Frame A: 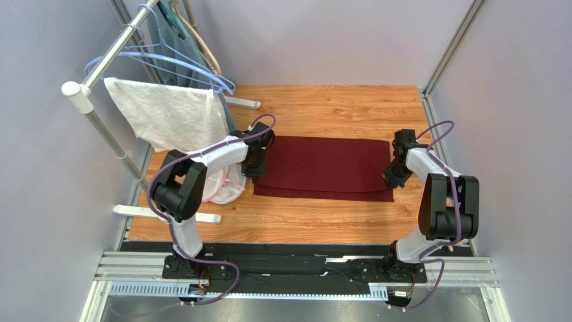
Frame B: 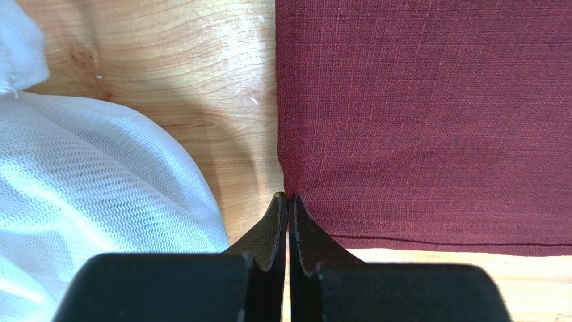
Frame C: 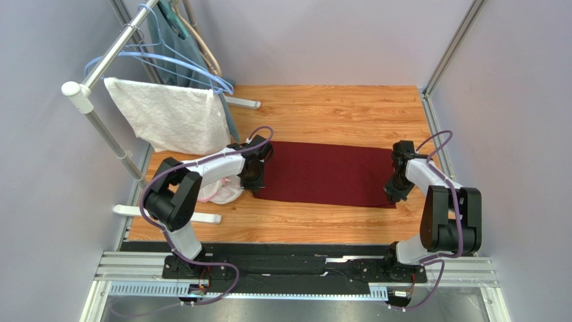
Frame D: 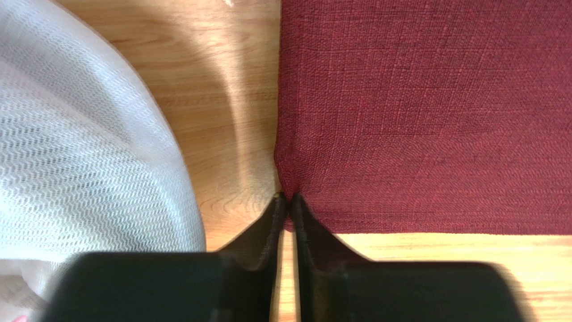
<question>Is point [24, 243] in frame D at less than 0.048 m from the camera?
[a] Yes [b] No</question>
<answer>b</answer>
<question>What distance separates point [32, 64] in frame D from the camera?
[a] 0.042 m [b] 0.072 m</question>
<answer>b</answer>
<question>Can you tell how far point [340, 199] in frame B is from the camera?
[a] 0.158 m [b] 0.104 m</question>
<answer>a</answer>
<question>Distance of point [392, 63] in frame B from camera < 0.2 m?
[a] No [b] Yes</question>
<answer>b</answer>
